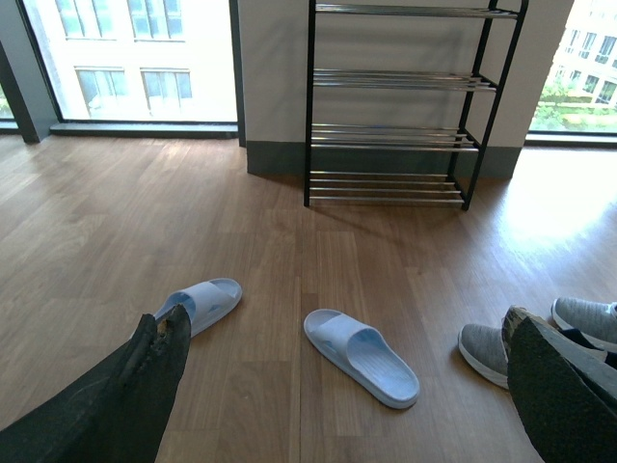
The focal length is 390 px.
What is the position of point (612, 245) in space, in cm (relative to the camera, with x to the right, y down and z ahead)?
(81.9, 2.4, 102.4)

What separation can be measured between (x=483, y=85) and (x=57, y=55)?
1.893 metres

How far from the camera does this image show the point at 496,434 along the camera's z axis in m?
0.596

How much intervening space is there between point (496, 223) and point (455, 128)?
41.6 centimetres

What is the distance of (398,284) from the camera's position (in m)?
0.882

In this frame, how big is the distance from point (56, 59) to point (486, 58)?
1886 mm

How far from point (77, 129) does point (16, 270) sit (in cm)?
105.7

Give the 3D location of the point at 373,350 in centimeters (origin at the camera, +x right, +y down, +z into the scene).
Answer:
(12.1, 21.0, 71.0)

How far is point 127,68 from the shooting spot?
6.475 feet

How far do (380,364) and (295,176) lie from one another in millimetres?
846

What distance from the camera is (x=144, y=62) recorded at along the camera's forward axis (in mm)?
1955

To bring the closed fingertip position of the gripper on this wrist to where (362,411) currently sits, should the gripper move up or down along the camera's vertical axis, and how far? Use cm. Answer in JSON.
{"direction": "down", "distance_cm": 26.5}

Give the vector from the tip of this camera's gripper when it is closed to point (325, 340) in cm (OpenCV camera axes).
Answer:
(2.4, 17.2, 61.9)

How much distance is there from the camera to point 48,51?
5.658 ft

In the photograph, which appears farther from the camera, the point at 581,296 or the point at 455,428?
the point at 581,296

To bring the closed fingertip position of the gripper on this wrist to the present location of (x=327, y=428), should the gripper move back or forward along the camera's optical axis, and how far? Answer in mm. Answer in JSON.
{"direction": "forward", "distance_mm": 500}

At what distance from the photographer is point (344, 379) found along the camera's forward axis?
678 millimetres

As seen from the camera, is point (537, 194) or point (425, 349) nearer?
point (425, 349)

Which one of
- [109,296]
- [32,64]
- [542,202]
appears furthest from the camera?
[32,64]

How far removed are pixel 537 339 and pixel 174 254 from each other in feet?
3.126

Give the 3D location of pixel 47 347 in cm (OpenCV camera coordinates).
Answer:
(-47.9, 20.5, 70.1)

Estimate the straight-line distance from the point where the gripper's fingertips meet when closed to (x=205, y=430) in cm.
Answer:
58.7

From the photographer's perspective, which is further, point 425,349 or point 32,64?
point 32,64

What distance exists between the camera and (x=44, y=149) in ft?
5.182

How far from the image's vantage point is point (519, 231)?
108.2 centimetres

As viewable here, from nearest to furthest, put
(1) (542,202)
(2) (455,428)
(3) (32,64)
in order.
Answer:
1. (2) (455,428)
2. (1) (542,202)
3. (3) (32,64)

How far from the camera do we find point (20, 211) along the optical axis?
1.129 metres
